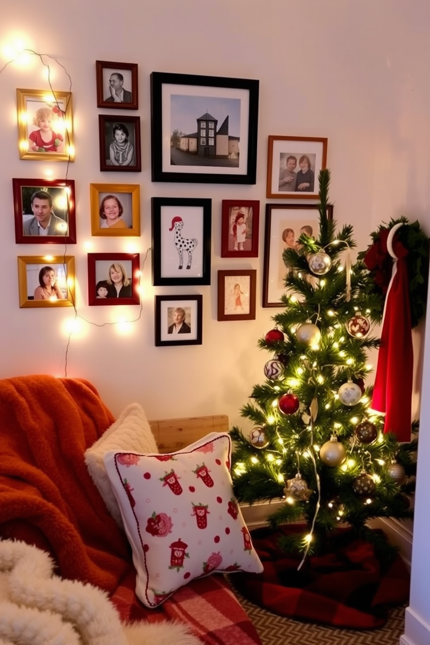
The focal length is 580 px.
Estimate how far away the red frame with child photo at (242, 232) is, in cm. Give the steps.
Edges: (240, 200), (240, 257)
Real size ≈ 24.4 cm
Size in the image = 257 - 200 = 57 px
Depth = focal length * real size / size in the image = 580 * 24.4 / 57 = 248.3 cm
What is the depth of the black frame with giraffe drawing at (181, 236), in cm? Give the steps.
Edges: (180, 197), (180, 285)
Real size ≈ 36.1 cm
Size in the image = 285 - 197 = 88 px
Depth = focal length * real size / size in the image = 580 * 36.1 / 88 = 237.9 cm
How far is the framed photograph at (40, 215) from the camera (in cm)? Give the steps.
Edges: (44, 179), (44, 243)
Real size ≈ 24.4 cm
Size in the image = 243 - 179 = 64 px
Depth = focal length * real size / size in the image = 580 * 24.4 / 64 = 221.1 cm
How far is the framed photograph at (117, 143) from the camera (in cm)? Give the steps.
Edges: (119, 115), (119, 172)
Real size ≈ 21.8 cm
Size in the image = 172 - 115 = 57 px
Depth = focal length * real size / size in the image = 580 * 21.8 / 57 = 221.8 cm
